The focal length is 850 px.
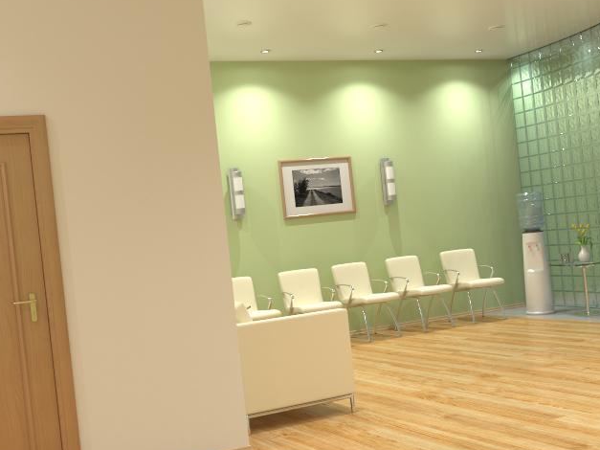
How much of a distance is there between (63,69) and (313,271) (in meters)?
5.52

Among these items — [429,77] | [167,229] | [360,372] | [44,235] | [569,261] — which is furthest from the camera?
[429,77]

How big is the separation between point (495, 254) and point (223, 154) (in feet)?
13.4

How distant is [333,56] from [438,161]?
6.75 feet

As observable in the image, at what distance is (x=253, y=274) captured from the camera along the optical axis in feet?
32.0

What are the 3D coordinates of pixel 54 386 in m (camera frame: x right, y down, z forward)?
(-1.37, 0.90, 4.65)

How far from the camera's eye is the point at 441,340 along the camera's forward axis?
9.20m

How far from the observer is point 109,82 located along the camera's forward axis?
4888 millimetres

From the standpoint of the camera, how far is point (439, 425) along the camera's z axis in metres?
5.44

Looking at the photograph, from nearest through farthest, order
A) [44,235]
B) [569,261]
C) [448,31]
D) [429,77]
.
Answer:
[44,235] → [448,31] → [569,261] → [429,77]

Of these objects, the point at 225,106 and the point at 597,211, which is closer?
the point at 225,106

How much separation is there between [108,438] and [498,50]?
7977 millimetres

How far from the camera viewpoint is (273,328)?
577 centimetres

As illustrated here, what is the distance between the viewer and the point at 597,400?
5.73m

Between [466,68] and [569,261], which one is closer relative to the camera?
[569,261]

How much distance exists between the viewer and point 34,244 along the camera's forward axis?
4642mm

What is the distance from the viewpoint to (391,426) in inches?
218

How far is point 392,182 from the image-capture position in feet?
34.7

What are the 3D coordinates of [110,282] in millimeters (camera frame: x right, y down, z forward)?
(-1090, 333, 4824)

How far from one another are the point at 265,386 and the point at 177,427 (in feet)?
2.96

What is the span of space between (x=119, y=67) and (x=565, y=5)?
567 cm

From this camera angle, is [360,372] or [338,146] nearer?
[360,372]

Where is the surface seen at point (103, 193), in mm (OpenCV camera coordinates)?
(-1129, -179, 4836)
